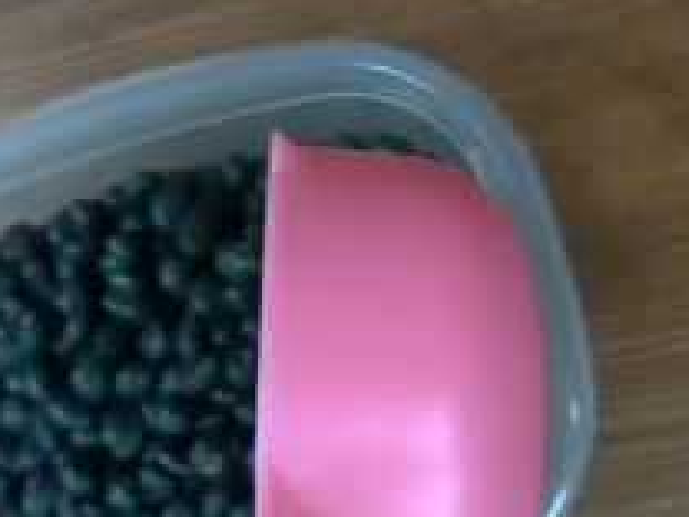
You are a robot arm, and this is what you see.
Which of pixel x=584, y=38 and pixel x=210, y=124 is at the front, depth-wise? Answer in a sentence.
It's pixel x=210, y=124.
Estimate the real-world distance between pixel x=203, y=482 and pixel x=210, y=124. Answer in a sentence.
The distance is about 77 millimeters.
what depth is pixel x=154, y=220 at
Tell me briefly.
Approximately 242 millimeters.
